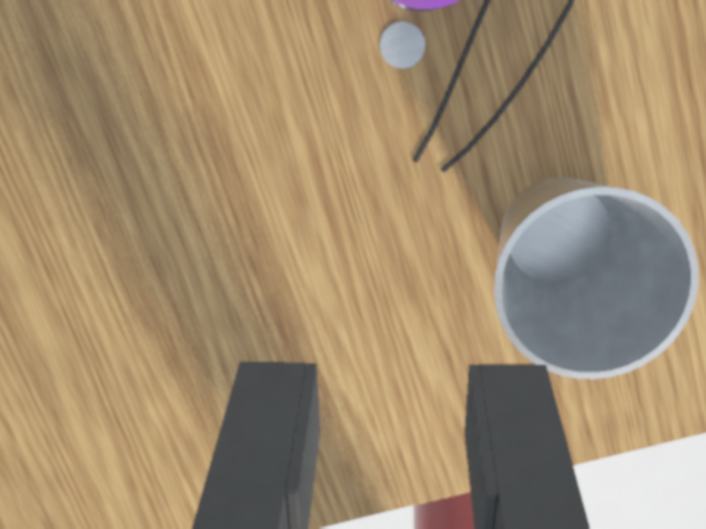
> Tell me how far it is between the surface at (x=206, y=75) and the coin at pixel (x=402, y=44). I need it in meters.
0.102 m
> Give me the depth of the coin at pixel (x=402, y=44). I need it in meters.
0.397 m
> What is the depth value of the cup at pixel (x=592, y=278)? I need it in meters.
0.418 m
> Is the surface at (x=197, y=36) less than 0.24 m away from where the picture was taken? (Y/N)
N
